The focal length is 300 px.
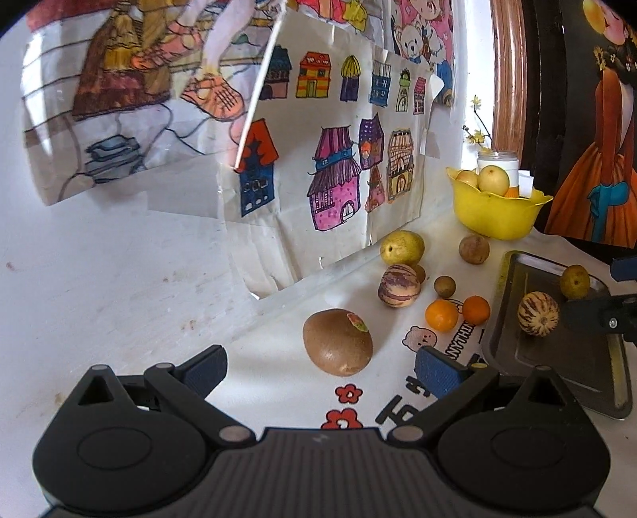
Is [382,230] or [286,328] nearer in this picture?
[286,328]

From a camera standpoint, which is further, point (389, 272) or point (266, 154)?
point (389, 272)

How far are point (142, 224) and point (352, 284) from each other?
254mm

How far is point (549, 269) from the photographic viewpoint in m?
0.39

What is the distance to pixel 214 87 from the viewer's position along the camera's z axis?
6.98 inches

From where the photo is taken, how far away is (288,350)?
0.889 ft

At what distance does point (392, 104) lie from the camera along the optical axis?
1.102 ft

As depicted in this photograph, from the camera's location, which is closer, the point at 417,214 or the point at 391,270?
the point at 391,270

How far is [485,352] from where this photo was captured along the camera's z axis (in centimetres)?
24.4

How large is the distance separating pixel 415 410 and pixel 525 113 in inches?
24.58

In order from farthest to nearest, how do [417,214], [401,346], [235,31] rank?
[417,214] → [401,346] → [235,31]

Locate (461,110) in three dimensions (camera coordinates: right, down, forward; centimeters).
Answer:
(29.9, -35.2, 50.7)

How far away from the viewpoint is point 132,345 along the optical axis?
20.4 centimetres

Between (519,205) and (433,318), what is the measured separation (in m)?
0.29

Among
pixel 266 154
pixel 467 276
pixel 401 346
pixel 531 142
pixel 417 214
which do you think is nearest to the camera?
pixel 266 154

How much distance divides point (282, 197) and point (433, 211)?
385 millimetres

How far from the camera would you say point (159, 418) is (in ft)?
0.20

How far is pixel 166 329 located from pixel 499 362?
0.32 meters

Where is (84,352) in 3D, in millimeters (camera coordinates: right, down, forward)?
(-186, 60, 170)

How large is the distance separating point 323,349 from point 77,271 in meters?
0.19

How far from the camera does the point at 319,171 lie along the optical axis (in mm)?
285

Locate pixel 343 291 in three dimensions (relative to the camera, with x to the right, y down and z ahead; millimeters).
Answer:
(27, 19, 353)

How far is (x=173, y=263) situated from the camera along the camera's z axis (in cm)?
21.3
